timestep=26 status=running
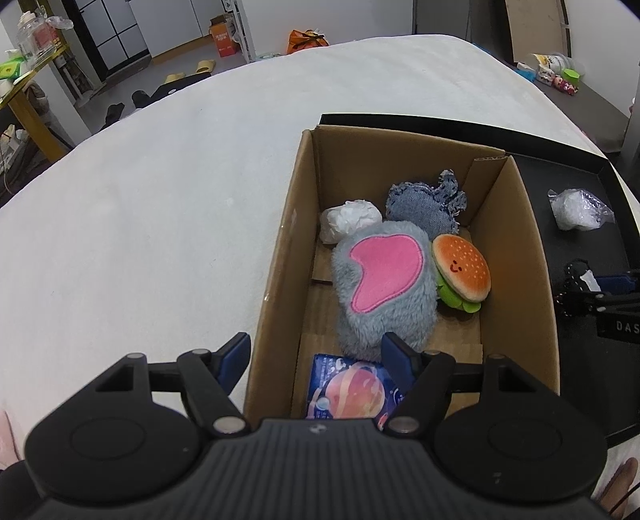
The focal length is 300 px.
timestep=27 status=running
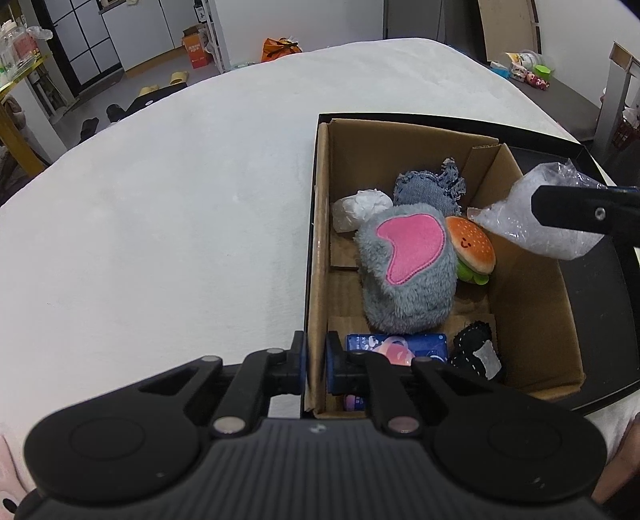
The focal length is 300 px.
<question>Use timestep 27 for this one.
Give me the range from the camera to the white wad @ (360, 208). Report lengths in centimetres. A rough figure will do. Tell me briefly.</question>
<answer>22 cm or so.</answer>
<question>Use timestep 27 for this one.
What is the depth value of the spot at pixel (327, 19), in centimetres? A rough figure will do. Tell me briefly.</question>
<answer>About 112 cm from the camera.</answer>
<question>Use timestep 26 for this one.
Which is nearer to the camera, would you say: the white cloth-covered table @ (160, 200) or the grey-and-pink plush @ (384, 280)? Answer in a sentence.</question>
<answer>The grey-and-pink plush is nearer.</answer>
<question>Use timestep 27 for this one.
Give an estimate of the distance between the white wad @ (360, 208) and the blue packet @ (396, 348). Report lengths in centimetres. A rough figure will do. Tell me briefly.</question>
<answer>approx 11 cm</answer>
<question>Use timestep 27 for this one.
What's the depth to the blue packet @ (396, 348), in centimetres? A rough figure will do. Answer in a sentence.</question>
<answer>It's 18 cm away.</answer>
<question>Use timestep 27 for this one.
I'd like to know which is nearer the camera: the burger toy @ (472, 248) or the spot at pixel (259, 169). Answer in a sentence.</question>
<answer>The burger toy @ (472, 248) is nearer.</answer>
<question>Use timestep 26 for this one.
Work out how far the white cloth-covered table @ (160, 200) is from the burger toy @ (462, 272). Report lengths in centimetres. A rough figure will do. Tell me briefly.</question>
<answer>Straight line: 34 cm.</answer>
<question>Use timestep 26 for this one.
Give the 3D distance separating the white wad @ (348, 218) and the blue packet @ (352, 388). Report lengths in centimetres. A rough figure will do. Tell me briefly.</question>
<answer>Estimated: 12 cm.</answer>
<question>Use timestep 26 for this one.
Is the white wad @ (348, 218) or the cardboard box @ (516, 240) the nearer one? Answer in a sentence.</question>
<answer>Pretty sure it's the cardboard box.</answer>
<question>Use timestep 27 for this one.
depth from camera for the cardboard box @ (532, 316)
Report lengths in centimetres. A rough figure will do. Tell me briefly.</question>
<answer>Around 16 cm.</answer>
